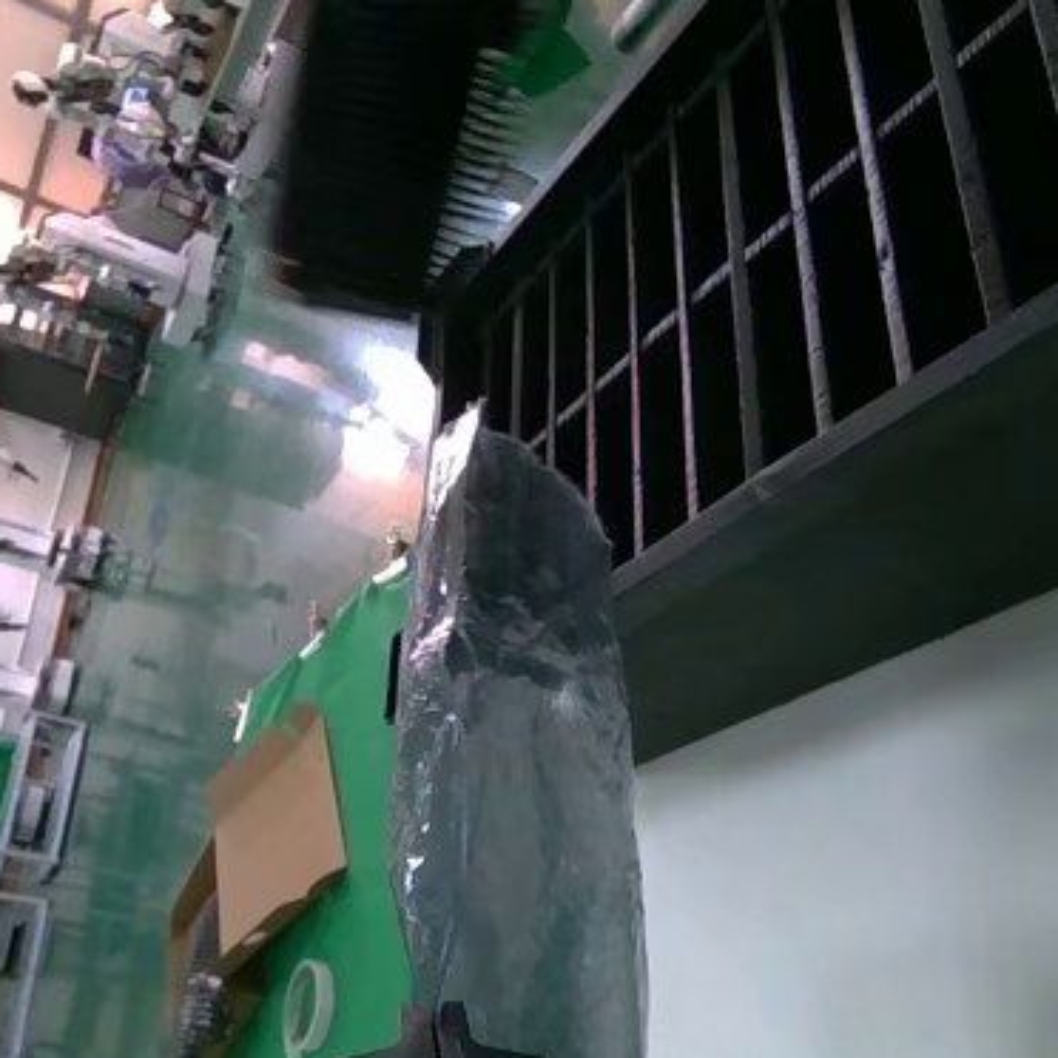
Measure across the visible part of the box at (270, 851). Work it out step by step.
True span: about 32.1 cm
Opposite edges: (227, 988), (316, 709)
Span in the image = sqrt((316 - 227)^2 + (988 - 709)^2) = 293 px
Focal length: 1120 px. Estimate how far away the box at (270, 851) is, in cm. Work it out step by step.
Distance from the camera = focal length * true span / span in the image = 1120 * 32.1 / 293 = 122.7 cm
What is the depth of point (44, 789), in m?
6.660
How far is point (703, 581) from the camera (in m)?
0.479
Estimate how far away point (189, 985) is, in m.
1.262
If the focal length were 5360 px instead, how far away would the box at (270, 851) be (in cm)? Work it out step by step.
Distance from the camera = focal length * true span / span in the image = 5360 * 32.1 / 293 = 587.2 cm
